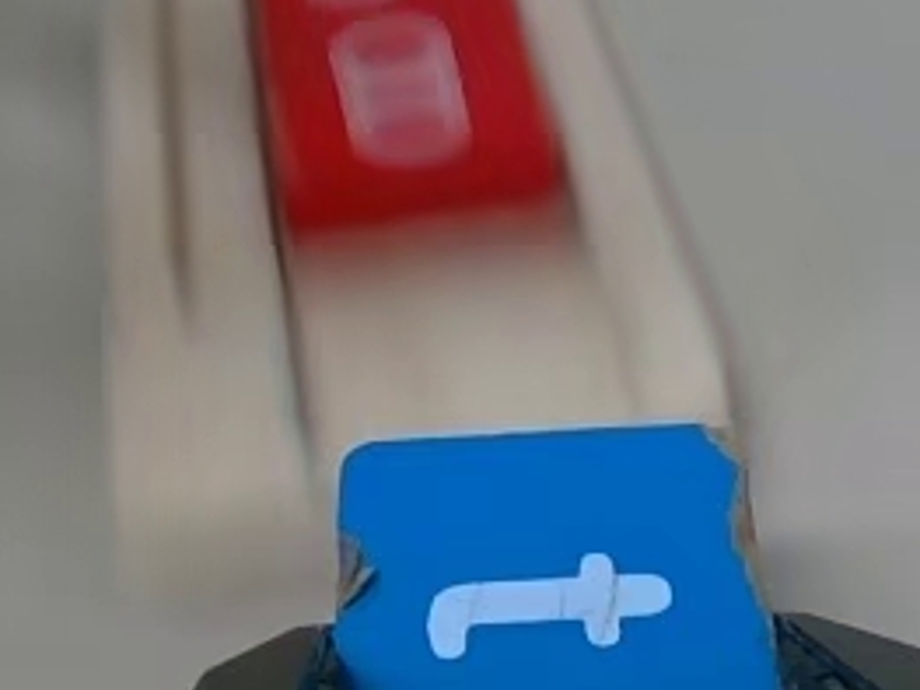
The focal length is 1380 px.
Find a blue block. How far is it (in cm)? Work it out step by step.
Pixel: (557, 649)
Opposite edges: (341, 655), (770, 631)
Size in the image = sqrt((770 - 341)^2 + (655 - 631)^2) = 430 px
Physical size ≈ 3.0 cm
Depth = focal length * physical size / size in the image = 1380 * 3.0 / 430 = 9.6 cm
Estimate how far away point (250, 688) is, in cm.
8.6
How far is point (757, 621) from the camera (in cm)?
9.5
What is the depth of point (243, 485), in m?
0.133
